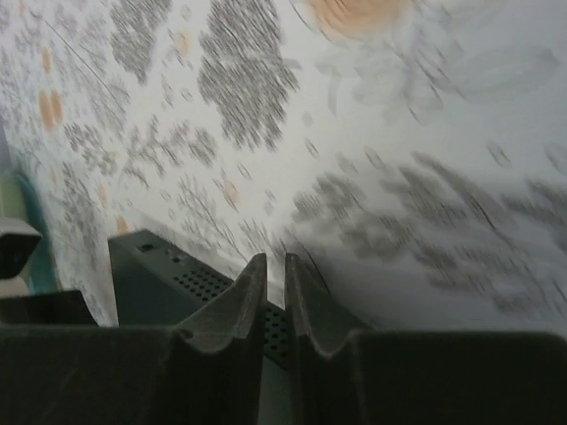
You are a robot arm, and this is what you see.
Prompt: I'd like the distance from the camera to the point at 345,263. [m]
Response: 0.133 metres

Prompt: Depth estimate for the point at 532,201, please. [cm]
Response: 8.8 centimetres

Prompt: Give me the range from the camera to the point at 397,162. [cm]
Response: 11.0 centimetres

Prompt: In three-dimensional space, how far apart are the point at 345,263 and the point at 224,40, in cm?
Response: 9.9 centimetres

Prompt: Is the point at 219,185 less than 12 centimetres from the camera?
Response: no

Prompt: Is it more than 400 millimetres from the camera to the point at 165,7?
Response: no

